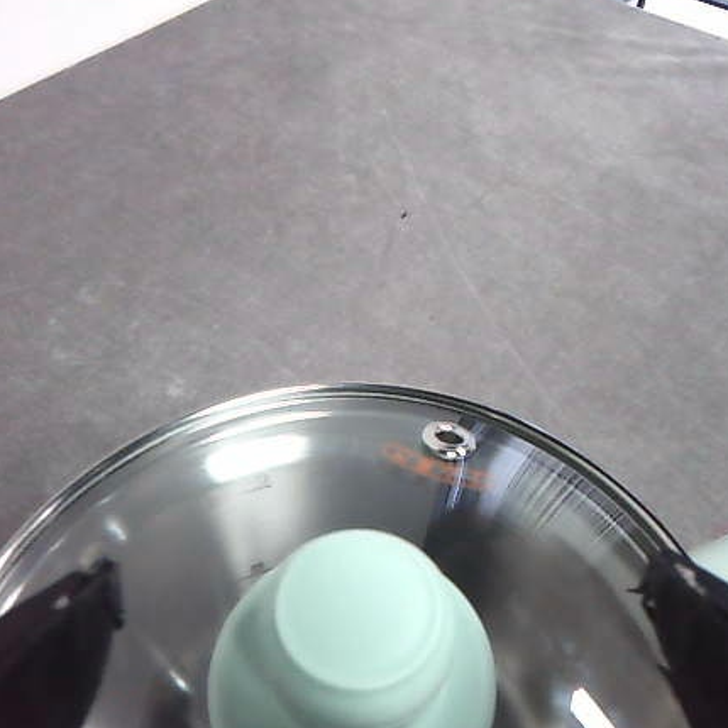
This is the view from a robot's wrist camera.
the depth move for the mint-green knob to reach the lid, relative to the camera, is farther
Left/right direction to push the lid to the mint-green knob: right.
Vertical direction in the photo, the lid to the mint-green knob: down.
